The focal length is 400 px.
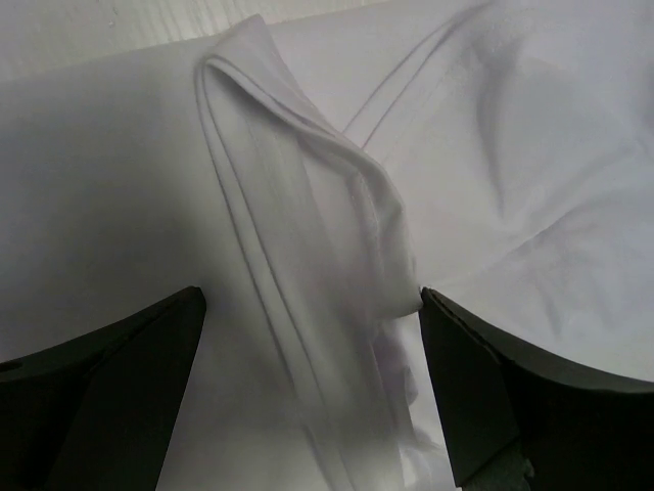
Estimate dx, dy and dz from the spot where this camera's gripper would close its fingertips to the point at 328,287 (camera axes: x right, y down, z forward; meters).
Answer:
(0.007, -0.003, 0.004)

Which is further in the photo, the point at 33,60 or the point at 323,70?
the point at 323,70

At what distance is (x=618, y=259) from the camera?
9.07 inches

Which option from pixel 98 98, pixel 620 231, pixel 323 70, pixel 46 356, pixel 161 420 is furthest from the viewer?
pixel 620 231

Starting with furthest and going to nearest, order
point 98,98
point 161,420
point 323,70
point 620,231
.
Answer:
point 620,231, point 323,70, point 98,98, point 161,420

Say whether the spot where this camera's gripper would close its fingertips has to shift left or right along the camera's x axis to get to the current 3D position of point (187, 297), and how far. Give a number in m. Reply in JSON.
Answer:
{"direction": "left", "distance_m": 0.040}

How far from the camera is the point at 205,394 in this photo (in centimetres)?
14.9

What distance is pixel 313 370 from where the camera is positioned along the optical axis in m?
0.152

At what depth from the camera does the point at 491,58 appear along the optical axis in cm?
17.8

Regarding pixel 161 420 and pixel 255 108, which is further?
pixel 255 108

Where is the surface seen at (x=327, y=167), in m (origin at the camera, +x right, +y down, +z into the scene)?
(0.000, -0.031, 0.148)

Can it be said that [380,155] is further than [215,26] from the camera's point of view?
Yes

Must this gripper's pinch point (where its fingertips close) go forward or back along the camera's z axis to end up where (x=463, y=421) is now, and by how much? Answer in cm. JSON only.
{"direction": "back", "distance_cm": 4.9}

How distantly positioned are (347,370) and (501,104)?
0.138m

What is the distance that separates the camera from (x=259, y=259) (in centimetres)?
14.6

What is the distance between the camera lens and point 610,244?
0.744ft

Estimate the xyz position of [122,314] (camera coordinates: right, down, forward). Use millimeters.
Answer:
(-76, 23, 148)

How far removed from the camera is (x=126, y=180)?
140 mm

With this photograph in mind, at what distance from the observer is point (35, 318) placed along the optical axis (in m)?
0.140

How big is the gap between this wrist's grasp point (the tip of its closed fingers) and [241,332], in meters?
0.029

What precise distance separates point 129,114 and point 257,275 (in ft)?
0.233

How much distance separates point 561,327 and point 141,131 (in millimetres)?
224

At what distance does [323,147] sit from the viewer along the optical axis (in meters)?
0.145

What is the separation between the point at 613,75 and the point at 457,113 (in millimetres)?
97

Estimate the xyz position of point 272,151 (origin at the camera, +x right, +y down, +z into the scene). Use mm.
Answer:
(-20, -35, 142)

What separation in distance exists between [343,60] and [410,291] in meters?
0.094

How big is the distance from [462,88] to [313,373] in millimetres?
137
